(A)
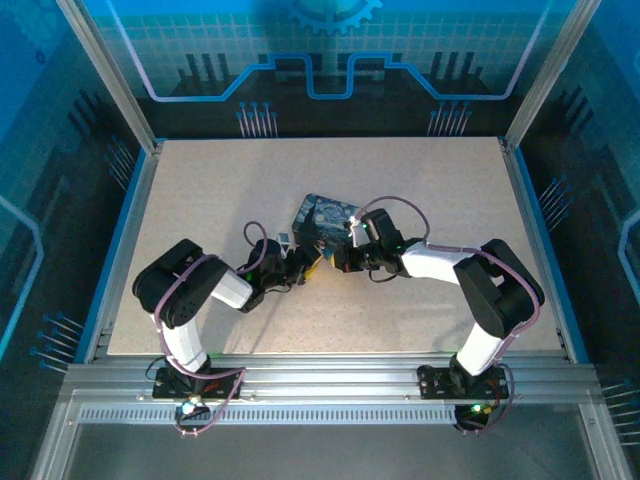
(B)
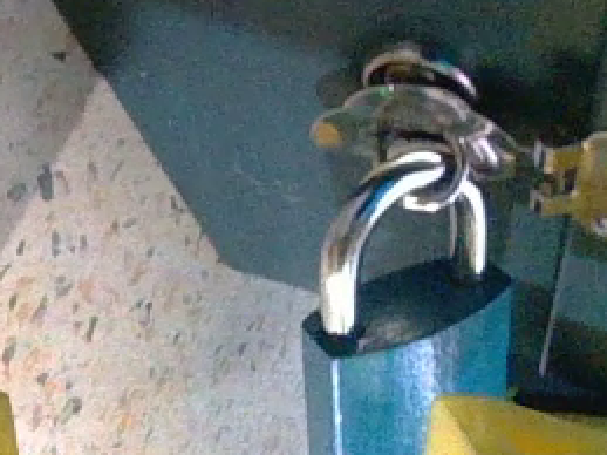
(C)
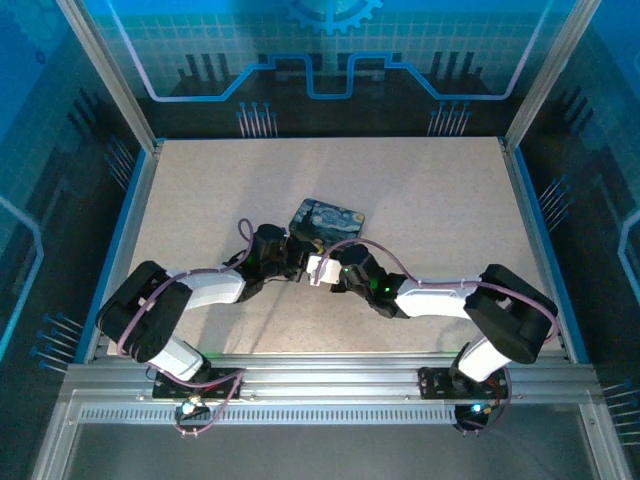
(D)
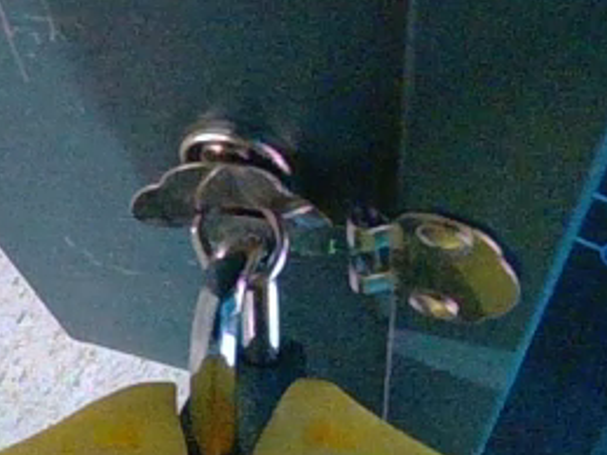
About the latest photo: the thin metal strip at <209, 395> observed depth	8.7 cm
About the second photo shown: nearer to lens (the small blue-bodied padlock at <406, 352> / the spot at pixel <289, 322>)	the small blue-bodied padlock at <406, 352>
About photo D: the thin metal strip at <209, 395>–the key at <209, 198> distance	2.0 cm
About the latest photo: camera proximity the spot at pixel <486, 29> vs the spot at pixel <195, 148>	the spot at pixel <486, 29>
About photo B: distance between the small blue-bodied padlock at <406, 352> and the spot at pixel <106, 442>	6.6 cm
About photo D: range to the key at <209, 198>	9.4 cm
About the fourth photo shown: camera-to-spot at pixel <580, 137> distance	7.7 cm
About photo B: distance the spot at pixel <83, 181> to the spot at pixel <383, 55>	4.9 cm
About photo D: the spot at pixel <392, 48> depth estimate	7.5 cm
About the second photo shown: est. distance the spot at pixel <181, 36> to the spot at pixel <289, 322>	13.9 cm
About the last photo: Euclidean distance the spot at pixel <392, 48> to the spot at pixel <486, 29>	0.8 cm
